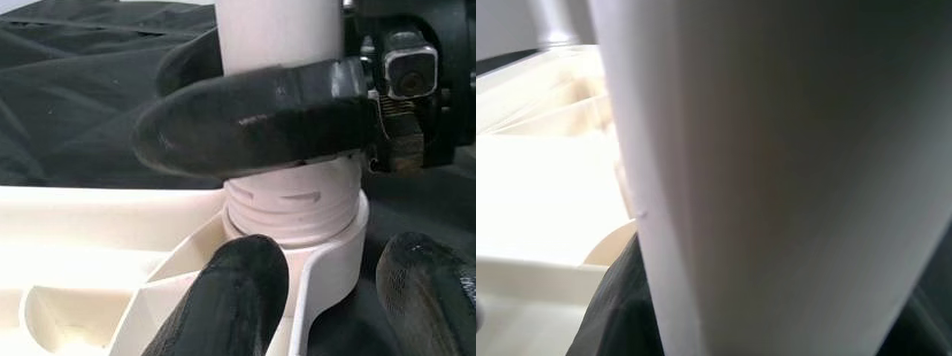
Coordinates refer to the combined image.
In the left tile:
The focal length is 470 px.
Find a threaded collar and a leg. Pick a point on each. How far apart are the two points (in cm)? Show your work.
Threaded collar: at (292, 204), depth ≈ 15.6 cm
Leg: at (272, 4), depth ≈ 11.6 cm
Offset in the image plane ≈ 4.8 cm
Depth offset = 15.6 - 11.6 = 4.0 cm
Distance = √(offset in the image plane² + depth offset²) = √(4.8² + 4.0²) = 6.2 cm
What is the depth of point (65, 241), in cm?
20.4
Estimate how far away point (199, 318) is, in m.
0.067
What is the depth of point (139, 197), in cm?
19.5
